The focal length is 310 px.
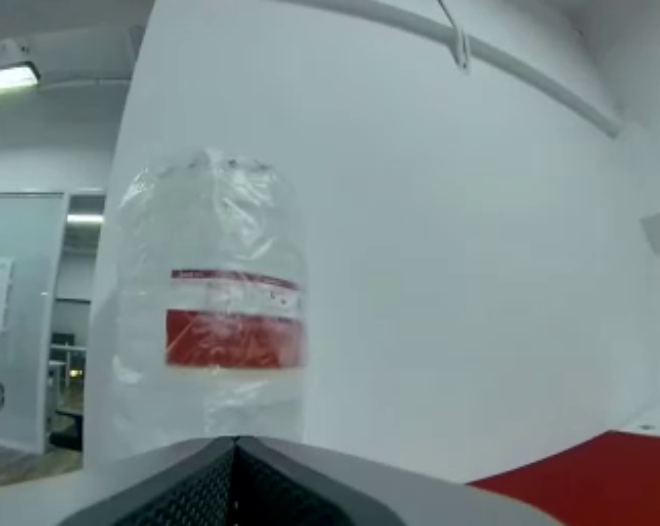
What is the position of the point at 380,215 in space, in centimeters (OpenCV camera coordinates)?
(11.5, -10.6, 72.5)

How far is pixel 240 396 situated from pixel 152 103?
26.62 inches

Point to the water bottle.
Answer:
(228, 308)

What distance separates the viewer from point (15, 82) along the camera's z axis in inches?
52.56

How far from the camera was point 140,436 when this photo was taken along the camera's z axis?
0.239 meters

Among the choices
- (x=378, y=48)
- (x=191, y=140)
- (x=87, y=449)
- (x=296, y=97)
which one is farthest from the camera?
(x=378, y=48)

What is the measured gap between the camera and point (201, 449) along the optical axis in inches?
3.37

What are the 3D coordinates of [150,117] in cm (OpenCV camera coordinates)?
(-38.2, -33.9, 58.2)

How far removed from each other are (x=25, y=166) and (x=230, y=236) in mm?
3075

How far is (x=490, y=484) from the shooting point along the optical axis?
0.645m

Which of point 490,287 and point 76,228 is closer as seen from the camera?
point 490,287

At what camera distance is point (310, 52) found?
0.798 metres

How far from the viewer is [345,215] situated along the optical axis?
2.269ft

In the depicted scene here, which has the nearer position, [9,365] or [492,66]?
[492,66]

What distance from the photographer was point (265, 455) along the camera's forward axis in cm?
8.8

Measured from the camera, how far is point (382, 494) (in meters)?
0.070

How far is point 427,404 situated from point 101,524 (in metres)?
0.720

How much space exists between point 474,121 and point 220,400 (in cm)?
106.8
